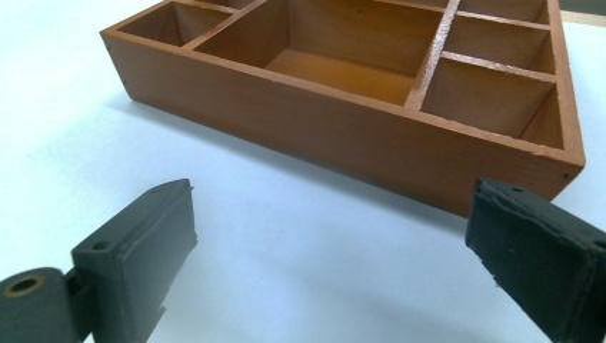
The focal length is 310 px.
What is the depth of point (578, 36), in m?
0.292
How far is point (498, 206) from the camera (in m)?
0.079
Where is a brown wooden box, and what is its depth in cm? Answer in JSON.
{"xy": [245, 55], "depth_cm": 22.5}
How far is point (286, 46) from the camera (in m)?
0.274
